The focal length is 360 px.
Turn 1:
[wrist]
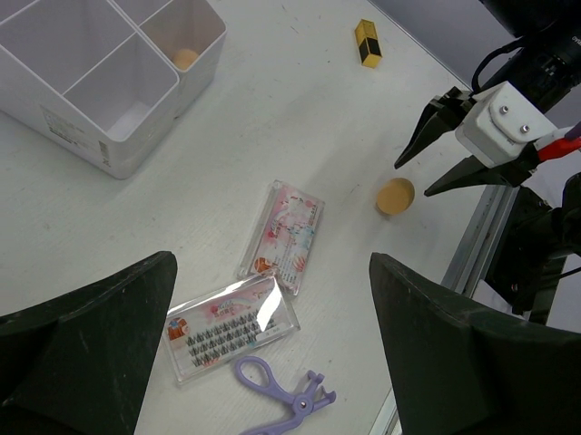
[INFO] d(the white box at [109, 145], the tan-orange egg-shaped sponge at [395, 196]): 31 cm
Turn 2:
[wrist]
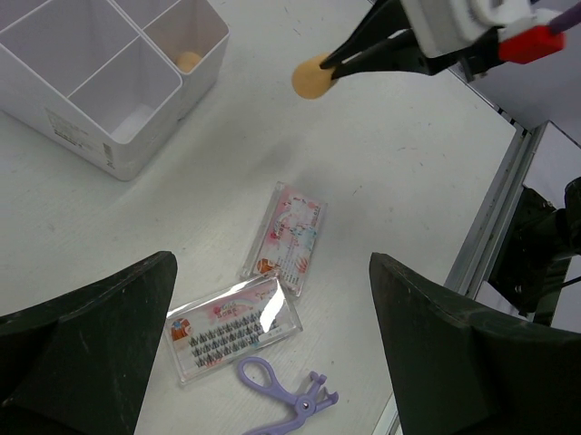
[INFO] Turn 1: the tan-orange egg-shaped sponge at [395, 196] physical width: 5 cm
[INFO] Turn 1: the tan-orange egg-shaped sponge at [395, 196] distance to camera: 42 cm
